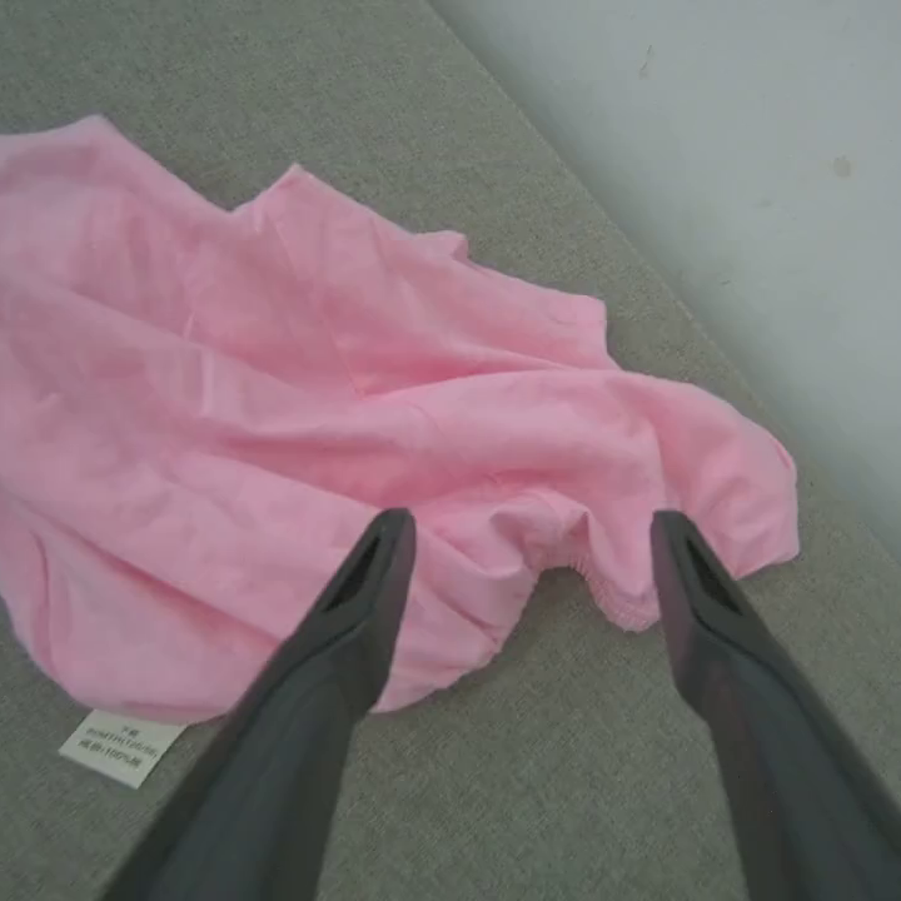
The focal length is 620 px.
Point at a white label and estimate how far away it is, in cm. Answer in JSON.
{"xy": [117, 742], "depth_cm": 19.8}
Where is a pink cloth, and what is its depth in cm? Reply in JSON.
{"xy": [205, 377], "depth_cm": 21.4}
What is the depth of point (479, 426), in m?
0.232
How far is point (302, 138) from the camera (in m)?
0.292
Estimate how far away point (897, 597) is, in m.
0.307
